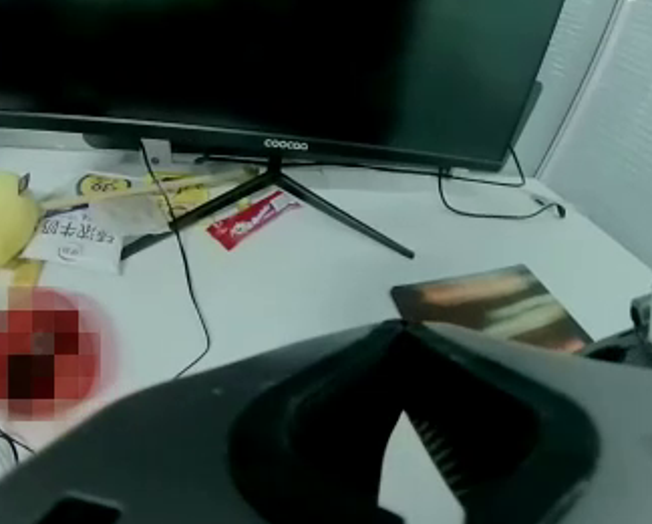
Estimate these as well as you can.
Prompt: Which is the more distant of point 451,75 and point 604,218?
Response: point 604,218

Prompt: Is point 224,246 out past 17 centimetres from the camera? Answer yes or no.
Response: yes

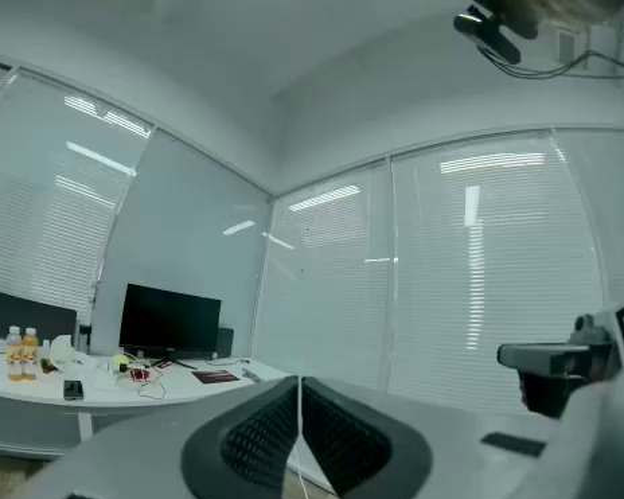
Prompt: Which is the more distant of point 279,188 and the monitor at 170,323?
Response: point 279,188

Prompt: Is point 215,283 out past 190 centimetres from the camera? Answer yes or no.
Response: no

